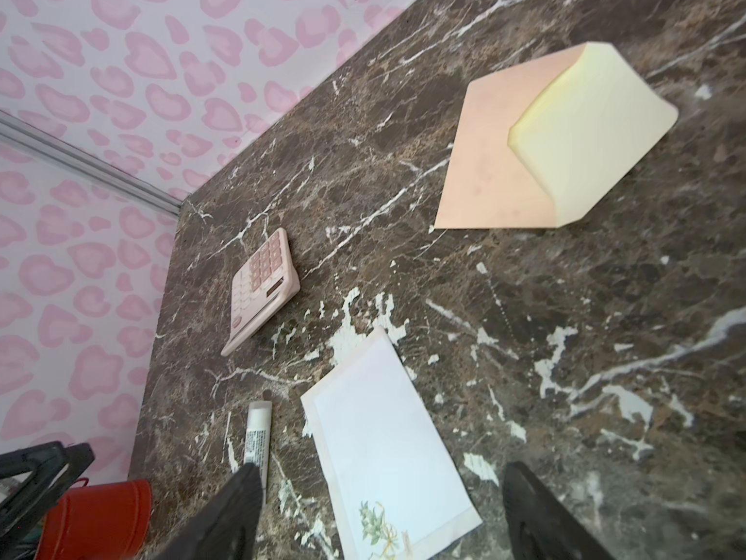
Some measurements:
**Can you tell me which way the gripper should slide sideways to avoid the pink calculator at (264,285)?**
right

**As seen in the frame, should the pink calculator at (264,285) be carried up or down to reach the glue stick at (261,409)?**
down

**keeping the gripper still, which horizontal direction in the frame should the glue stick at (261,409) go to line up with it?**
right

